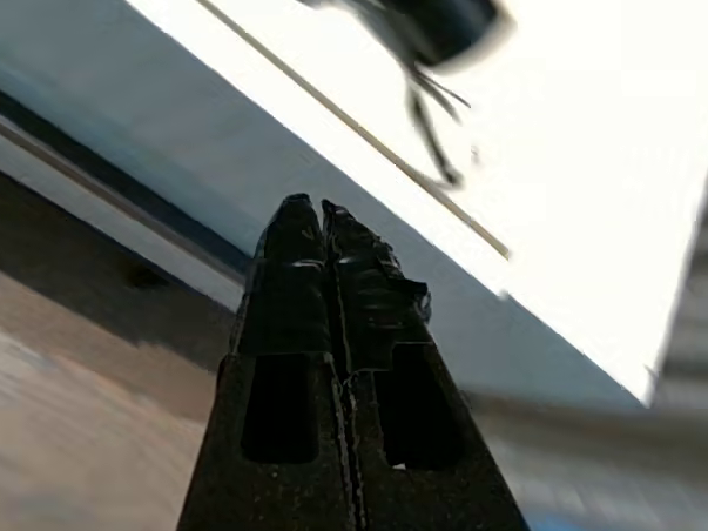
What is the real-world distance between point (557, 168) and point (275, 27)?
17.4 centimetres

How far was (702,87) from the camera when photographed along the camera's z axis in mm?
492

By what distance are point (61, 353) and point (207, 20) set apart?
1.445 feet

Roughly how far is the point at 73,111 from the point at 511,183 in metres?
0.21

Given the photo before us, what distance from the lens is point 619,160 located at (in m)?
0.43

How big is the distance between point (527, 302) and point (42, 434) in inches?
17.29

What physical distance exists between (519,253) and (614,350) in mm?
90

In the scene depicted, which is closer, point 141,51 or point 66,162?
point 141,51

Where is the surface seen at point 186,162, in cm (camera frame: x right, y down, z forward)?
(-8.2, -5.0, 36.1)

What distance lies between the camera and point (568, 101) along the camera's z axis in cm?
40.4

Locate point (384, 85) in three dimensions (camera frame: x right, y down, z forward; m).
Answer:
(0.012, -0.075, 0.321)

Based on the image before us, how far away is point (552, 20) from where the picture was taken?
0.40 meters

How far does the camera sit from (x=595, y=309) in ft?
1.34

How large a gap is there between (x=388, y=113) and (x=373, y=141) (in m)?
0.01

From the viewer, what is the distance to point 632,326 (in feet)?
1.42

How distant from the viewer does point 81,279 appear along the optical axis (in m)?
0.64

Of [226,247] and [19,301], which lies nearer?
[226,247]

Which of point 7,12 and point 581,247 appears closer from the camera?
point 7,12

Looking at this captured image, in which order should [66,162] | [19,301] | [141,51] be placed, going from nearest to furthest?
[141,51], [66,162], [19,301]

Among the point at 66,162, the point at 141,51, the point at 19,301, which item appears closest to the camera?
the point at 141,51

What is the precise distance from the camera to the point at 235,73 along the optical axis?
28.0 cm

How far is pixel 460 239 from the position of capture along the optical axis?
1.146 feet

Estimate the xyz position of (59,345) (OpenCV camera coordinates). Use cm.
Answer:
(-25.5, 7.0, 62.7)
